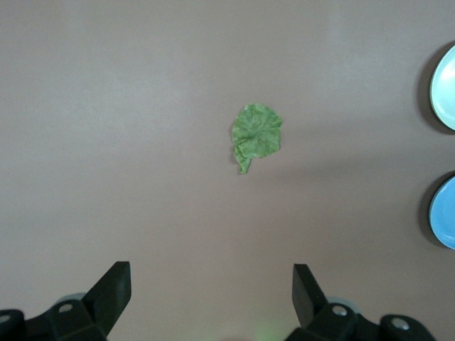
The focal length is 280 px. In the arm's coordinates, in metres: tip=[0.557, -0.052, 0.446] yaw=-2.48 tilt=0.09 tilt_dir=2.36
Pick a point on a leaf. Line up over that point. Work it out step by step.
Leaf: pixel (257, 133)
Where the gripper would land: (222, 166)
Error right in the image ≈ 0.074 m
Error up in the image ≈ 0.070 m
Image right, in the arm's axes = (cos(yaw), sin(yaw)) = (cos(-2.48), sin(-2.48)) = (-0.789, -0.614)
Image up, in the arm's axes = (-sin(yaw), cos(yaw)) = (0.614, -0.789)
Move = error right · image right + error up · image up = 0.074 · (-0.789, -0.614) + 0.070 · (0.614, -0.789) = (-0.015, -0.101) m
Target = tip + move = (0.557, -0.052) + (-0.015, -0.101) = (0.542, -0.153) m
Distance to move = √((-0.015)² + (-0.101)²) = 0.102 m
Already lined up (within 0.02 m)? 0.102 ≥ 0.02, so no
